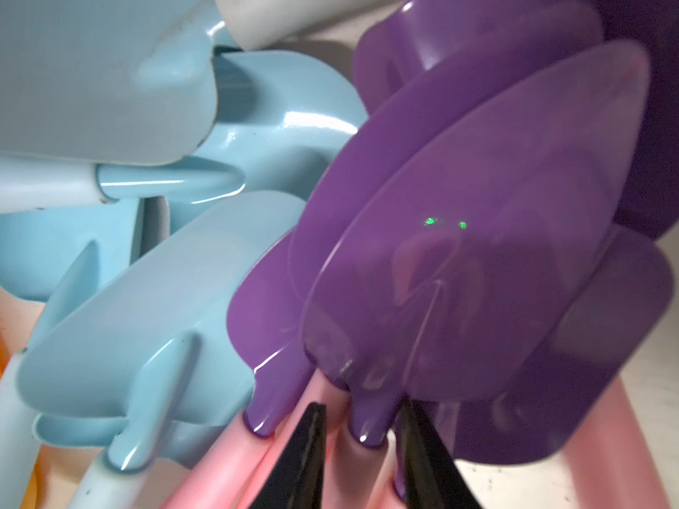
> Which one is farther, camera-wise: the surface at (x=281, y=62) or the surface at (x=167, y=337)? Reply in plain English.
Probably the surface at (x=167, y=337).
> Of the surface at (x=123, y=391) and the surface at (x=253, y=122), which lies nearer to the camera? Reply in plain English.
It's the surface at (x=253, y=122).
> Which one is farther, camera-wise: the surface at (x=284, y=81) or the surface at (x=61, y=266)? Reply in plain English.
The surface at (x=61, y=266), I'd say.
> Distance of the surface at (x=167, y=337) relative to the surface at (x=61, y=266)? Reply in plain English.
0.068 metres or so.
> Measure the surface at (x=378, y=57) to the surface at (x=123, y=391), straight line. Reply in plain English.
I get 0.147 metres.
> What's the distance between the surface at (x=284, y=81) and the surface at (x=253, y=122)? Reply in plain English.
~0.017 metres
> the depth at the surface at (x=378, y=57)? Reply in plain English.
I'd say 0.078 metres.
